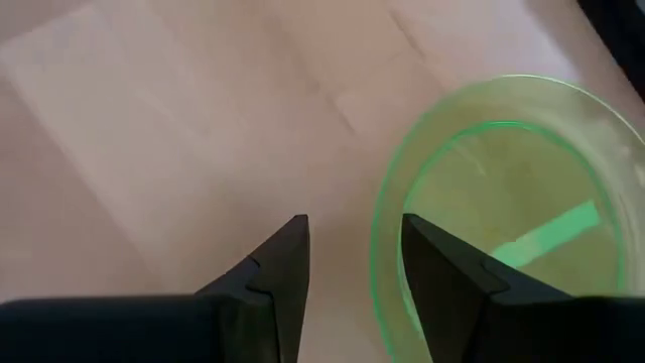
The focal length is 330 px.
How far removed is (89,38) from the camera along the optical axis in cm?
11.9

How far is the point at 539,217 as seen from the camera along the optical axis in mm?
153

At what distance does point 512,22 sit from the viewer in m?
0.165

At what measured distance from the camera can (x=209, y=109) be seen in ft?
0.414

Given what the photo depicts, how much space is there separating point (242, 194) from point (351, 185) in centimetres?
4.4

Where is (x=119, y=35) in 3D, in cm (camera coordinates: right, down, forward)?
(-7.6, -5.5, 12.2)

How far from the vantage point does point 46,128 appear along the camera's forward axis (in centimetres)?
11.3

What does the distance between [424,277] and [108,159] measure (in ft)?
0.367

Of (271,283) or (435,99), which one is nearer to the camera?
(271,283)

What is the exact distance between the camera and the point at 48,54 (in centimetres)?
11.6

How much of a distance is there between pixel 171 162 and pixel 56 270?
0.051m

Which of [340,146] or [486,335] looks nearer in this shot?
[486,335]

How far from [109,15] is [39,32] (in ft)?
0.077

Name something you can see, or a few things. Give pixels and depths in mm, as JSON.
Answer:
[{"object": "neon green plate", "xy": [505, 202], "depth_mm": 150}]

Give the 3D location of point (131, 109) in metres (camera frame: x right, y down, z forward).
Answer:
(-0.070, -0.027, 0.120)

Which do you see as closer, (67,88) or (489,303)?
(489,303)

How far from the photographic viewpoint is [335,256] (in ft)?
0.427

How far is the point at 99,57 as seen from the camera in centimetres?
11.9
